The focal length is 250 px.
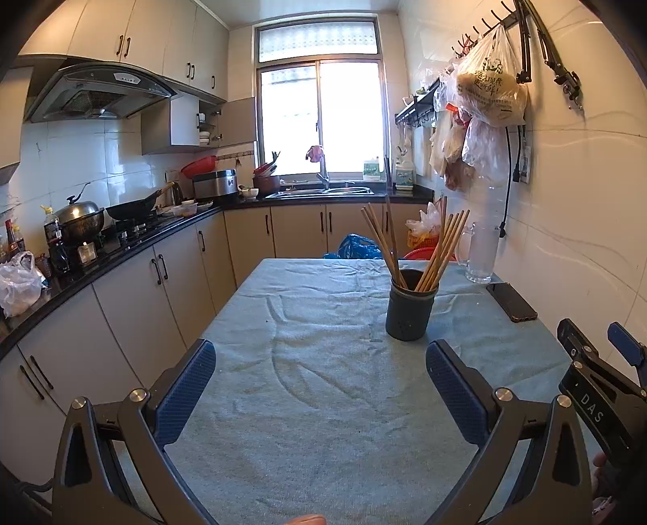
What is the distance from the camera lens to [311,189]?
192.0cm

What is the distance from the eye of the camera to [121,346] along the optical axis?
0.713 meters

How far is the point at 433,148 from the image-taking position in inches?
45.89

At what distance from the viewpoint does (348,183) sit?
75.25 inches

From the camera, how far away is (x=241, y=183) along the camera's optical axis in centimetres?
205.3

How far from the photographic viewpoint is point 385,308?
493 millimetres

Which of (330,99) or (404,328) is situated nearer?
(404,328)

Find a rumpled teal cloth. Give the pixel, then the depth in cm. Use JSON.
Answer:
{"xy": [323, 383], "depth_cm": 32.1}

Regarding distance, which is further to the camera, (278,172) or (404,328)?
(278,172)

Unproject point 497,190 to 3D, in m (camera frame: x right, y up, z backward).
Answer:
(0.648, 0.290, -0.717)

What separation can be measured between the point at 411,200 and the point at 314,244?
0.708m

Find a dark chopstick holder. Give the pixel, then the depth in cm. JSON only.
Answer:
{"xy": [409, 306], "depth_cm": 36.8}

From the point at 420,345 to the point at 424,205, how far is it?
1336 millimetres

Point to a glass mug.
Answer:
(481, 252)

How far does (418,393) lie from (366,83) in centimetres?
231.0

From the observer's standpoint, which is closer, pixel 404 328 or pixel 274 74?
pixel 404 328

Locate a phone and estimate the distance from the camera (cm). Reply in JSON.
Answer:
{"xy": [511, 301], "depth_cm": 45.5}

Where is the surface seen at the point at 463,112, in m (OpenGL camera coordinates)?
(0.521, 0.573, -0.667)

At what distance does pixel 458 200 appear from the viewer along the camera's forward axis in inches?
42.77

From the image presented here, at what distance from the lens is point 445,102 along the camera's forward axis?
2.497 feet

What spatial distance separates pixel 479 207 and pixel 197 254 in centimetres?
147.4
